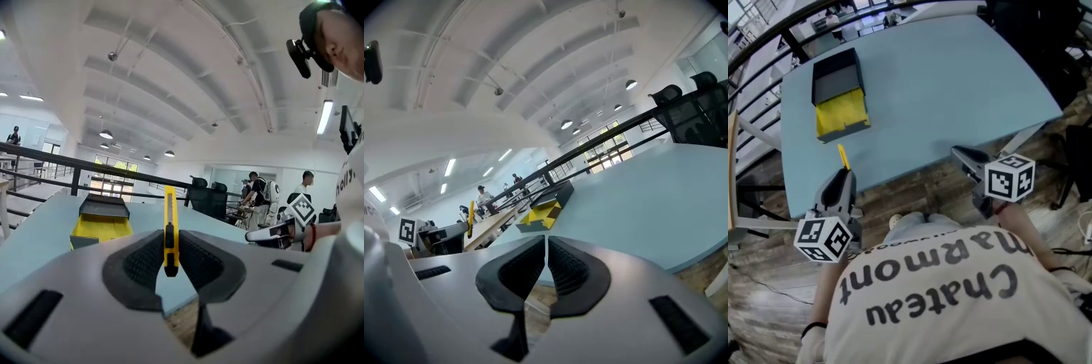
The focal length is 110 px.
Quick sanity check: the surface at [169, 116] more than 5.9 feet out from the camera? yes
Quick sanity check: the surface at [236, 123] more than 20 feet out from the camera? no
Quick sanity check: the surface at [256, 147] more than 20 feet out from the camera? no
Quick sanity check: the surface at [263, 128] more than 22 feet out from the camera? no
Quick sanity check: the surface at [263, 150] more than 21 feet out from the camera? no
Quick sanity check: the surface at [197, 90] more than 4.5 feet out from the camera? yes
